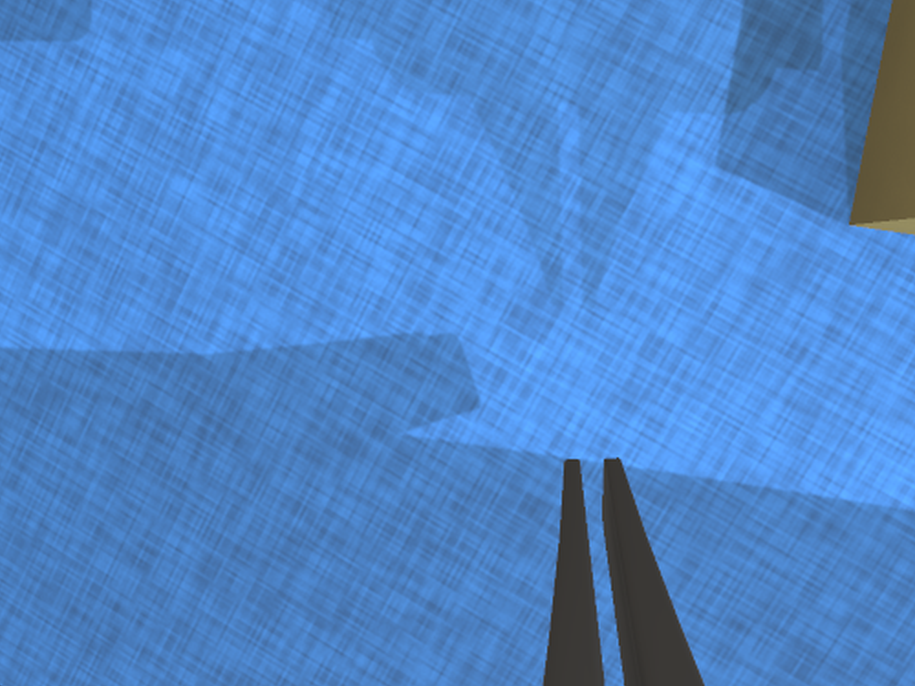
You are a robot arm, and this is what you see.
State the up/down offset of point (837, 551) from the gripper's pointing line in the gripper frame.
40 millimeters down
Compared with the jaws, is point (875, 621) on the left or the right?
right
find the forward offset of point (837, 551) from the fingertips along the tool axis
about 18 millimeters
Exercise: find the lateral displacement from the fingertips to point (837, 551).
62 millimeters to the right
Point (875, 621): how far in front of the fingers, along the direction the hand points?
about 9 millimeters
